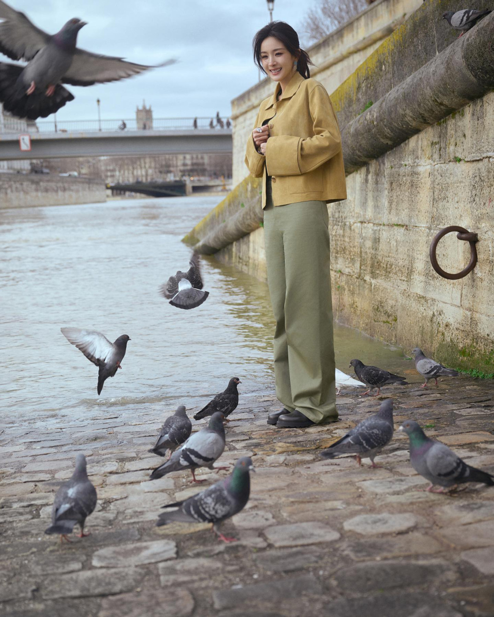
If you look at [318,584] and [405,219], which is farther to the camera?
[405,219]

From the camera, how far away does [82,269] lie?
1575cm

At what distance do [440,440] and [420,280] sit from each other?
2.92 metres

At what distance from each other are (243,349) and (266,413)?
105 inches

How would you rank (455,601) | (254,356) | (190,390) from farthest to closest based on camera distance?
(254,356) → (190,390) → (455,601)

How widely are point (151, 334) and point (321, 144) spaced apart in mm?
5106

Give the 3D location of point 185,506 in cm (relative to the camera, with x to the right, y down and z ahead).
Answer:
(-25, 80, 288)

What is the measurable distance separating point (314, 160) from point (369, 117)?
3.41 m

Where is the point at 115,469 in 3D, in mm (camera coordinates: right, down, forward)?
(-733, 894, 3990)

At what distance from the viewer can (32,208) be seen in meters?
63.6

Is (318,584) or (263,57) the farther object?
(263,57)

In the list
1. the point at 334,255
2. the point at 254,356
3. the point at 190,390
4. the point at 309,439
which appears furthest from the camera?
the point at 334,255

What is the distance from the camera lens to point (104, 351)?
183 inches

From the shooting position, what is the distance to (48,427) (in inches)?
204

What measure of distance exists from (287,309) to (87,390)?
264cm

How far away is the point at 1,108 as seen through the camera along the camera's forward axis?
2668mm

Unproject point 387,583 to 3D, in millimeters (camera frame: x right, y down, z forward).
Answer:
(467, 916, 2385)

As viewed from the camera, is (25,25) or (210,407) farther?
(210,407)

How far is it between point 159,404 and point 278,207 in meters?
2.09

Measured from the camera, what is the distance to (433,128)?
20.6 ft

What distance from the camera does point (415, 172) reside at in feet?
21.9

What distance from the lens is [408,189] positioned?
22.4ft

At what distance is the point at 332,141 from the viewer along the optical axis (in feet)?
13.6
